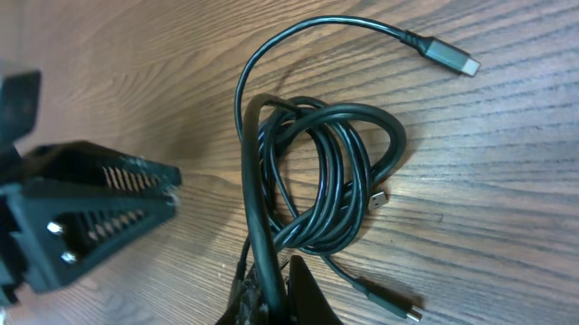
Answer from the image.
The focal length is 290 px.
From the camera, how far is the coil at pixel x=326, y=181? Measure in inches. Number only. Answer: 6.8
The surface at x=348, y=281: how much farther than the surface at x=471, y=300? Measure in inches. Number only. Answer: 1.4
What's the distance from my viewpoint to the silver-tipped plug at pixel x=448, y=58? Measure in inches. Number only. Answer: 6.1
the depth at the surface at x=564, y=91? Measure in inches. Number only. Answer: 5.3
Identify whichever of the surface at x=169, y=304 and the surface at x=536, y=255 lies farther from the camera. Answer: surface at x=169, y=304
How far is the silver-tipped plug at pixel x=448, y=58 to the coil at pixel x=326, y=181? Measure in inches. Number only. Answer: 3.7
